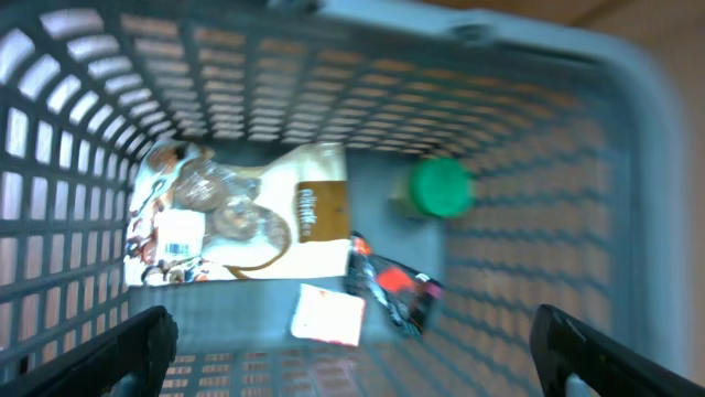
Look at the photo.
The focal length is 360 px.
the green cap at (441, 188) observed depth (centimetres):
37.9
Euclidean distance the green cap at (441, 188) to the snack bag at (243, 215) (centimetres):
21.2
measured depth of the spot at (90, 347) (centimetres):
7.0
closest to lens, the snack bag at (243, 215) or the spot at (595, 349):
spot at (595, 349)
